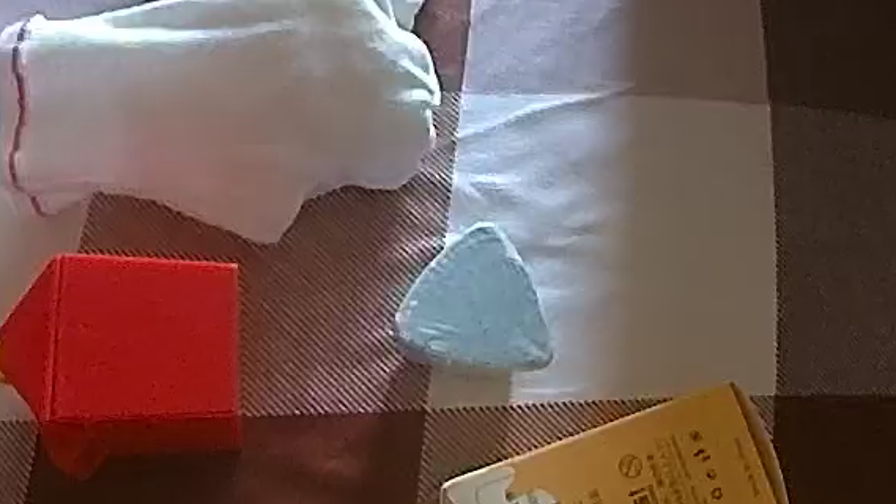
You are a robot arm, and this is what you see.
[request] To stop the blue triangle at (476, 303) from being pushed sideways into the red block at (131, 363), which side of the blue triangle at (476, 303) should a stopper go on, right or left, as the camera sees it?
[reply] left
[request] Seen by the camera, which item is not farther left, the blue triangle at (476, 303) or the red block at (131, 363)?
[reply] the blue triangle
